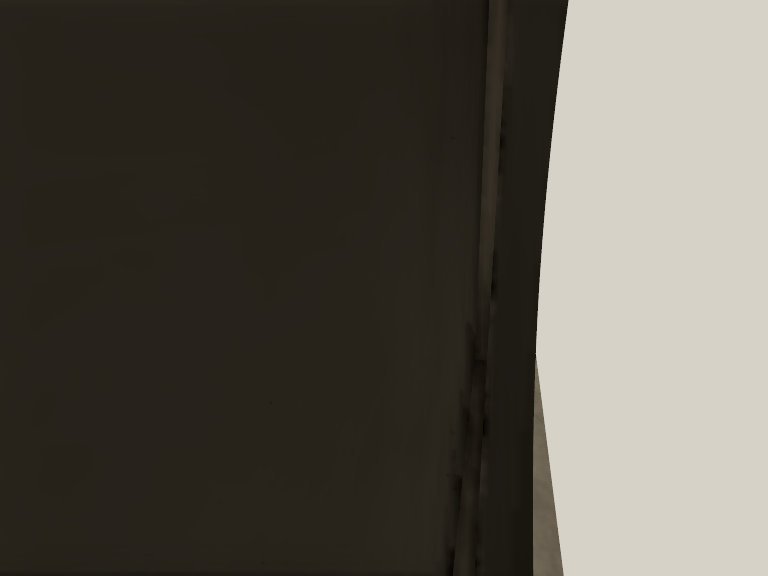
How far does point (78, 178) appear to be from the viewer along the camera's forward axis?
71mm

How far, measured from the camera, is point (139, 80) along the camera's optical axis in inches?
3.21

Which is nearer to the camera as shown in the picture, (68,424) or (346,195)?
(68,424)

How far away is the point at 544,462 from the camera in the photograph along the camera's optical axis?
5.862 feet

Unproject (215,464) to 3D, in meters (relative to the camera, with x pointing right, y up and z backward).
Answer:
(-0.052, -0.054, -0.112)

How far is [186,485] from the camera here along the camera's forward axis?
3.99 inches

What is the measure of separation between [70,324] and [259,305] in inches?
2.37

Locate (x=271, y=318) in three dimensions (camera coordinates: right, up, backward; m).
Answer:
(-0.042, -0.011, -0.136)

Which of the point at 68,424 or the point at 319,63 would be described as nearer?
the point at 68,424

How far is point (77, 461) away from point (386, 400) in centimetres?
24.6

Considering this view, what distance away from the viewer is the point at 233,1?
108mm

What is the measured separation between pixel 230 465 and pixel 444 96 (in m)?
0.53

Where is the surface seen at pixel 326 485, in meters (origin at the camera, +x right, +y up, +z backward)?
(-0.031, -0.105, -0.194)

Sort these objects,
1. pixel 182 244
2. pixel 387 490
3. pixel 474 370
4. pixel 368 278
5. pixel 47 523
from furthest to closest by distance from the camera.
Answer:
pixel 474 370 → pixel 387 490 → pixel 368 278 → pixel 182 244 → pixel 47 523

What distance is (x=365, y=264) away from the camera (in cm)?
23.4

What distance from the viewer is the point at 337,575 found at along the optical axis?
217 mm

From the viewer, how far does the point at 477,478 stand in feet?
5.71

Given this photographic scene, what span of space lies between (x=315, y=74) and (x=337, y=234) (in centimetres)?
7.2

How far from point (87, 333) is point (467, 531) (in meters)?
1.82

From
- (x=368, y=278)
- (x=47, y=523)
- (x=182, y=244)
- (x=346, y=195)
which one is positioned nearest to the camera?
(x=47, y=523)

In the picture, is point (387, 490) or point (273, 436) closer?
point (273, 436)

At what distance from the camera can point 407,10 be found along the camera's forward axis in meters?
0.30

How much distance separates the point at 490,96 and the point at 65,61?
2.01 metres
